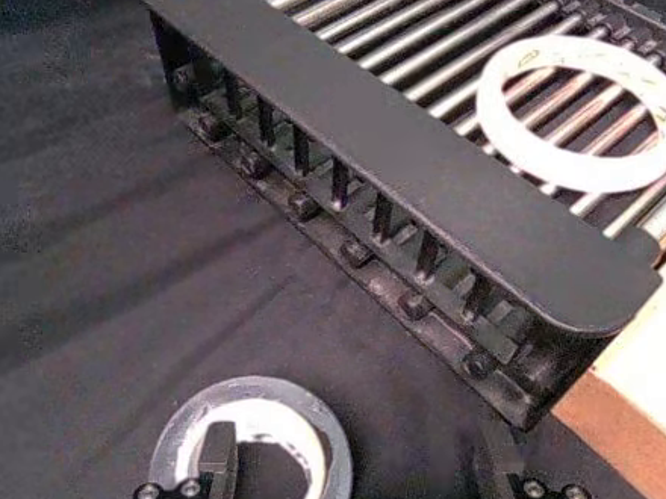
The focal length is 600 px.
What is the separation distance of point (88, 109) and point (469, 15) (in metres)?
0.216

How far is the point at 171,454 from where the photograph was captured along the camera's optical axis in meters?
0.178

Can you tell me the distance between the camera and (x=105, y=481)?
194 millimetres

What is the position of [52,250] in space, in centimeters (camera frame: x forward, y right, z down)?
(25.1, -11.8, 0.0)

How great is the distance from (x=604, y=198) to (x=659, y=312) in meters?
0.056

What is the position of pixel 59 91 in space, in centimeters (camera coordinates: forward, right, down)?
(31.2, -14.3, -8.3)

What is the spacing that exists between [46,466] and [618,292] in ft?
0.602

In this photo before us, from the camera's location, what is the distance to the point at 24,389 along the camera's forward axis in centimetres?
21.3

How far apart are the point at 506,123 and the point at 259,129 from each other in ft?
0.351

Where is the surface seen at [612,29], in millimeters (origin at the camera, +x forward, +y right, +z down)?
(324, 152, -120)

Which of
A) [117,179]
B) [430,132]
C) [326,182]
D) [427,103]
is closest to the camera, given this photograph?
[430,132]

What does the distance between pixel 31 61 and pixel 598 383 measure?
0.321m

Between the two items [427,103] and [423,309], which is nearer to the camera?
[423,309]

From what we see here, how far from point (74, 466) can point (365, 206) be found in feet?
0.466

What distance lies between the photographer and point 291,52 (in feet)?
0.625

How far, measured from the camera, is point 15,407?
0.209 m

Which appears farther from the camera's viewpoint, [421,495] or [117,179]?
[117,179]

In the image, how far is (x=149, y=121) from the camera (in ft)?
0.979

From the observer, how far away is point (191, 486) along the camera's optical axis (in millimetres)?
155

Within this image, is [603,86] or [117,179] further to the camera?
[603,86]

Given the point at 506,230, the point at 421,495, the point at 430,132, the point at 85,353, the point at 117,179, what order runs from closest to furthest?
the point at 506,230
the point at 430,132
the point at 421,495
the point at 85,353
the point at 117,179

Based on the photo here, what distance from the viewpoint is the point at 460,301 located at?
8.43 inches

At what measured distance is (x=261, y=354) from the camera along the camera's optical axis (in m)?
0.223
